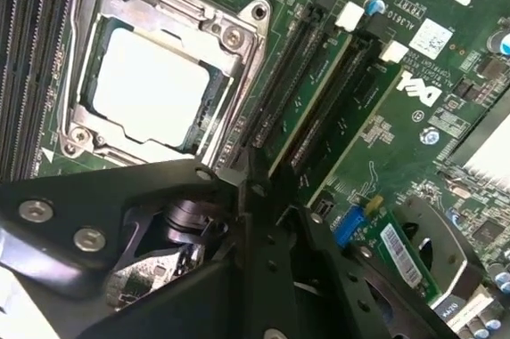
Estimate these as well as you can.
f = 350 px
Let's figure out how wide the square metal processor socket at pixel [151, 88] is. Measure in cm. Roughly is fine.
My estimate is 4 centimeters.

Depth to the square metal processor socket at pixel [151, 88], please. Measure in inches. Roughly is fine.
Around 6 inches.

